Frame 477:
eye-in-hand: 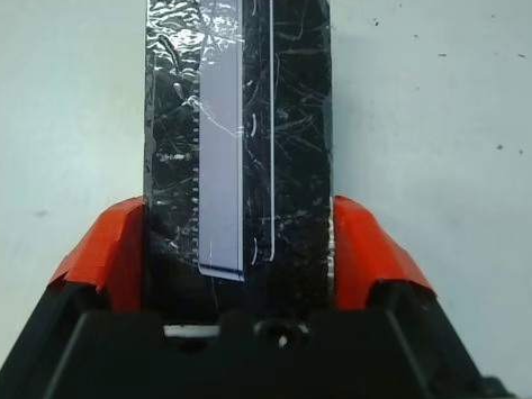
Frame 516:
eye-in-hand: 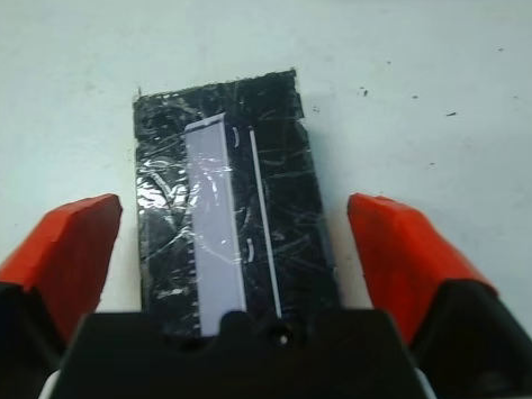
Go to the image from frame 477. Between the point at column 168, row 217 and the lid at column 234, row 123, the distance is four centimetres.
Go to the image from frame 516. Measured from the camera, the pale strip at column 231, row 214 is ten centimetres away.
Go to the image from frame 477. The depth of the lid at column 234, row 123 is eleven centimetres.
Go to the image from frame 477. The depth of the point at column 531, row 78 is sixteen centimetres.
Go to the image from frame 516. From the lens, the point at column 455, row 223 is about twelve centimetres away.
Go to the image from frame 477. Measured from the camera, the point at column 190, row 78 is eleven centimetres away.
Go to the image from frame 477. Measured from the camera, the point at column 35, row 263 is eleven centimetres away.
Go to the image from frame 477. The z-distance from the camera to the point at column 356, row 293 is nine centimetres.
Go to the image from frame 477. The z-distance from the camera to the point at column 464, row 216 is thirteen centimetres.
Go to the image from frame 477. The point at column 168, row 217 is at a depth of eleven centimetres.
